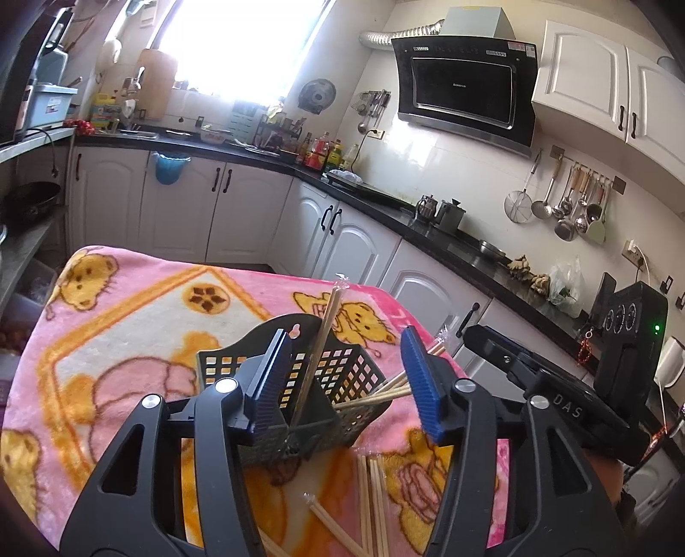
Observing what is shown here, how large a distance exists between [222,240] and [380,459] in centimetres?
139.5

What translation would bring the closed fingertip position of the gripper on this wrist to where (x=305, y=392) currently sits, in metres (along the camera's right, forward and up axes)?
(-0.036, 0.111, -0.083)

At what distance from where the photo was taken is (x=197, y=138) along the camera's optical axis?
4.187ft

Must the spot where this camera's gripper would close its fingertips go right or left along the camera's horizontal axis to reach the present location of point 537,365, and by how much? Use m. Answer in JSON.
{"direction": "right", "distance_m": 0.116}

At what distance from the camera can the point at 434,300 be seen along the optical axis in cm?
83.7

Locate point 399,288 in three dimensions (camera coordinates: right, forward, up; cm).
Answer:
(20.7, 94.2, -5.5)

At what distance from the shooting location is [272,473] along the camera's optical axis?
8.49 inches

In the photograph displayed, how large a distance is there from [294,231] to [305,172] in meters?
0.331

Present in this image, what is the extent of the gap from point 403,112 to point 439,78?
0.368m

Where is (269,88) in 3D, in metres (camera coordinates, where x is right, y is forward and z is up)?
(-0.532, 1.553, 1.361)

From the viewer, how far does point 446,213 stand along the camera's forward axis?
1.198 m

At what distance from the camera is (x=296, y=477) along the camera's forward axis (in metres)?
0.222

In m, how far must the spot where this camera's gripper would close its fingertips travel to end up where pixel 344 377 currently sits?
0.187

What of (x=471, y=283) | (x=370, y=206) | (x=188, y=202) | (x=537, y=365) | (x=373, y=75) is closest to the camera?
(x=537, y=365)

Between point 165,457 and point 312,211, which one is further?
point 312,211

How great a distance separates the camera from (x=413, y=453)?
0.966 feet

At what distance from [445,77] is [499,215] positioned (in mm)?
808

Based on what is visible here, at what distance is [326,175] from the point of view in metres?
1.396

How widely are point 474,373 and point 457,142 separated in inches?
48.38

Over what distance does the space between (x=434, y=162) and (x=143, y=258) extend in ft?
4.923

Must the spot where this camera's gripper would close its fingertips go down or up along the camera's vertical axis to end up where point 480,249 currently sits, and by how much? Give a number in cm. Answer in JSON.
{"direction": "up", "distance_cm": 14.0}

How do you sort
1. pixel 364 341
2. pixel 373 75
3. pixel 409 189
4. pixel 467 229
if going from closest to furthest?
pixel 364 341 < pixel 467 229 < pixel 409 189 < pixel 373 75

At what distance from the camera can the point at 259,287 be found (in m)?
0.539

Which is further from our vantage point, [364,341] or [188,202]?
[188,202]

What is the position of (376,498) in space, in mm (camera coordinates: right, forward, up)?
(39, 217, -256)

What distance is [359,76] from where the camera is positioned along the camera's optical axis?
1789 millimetres
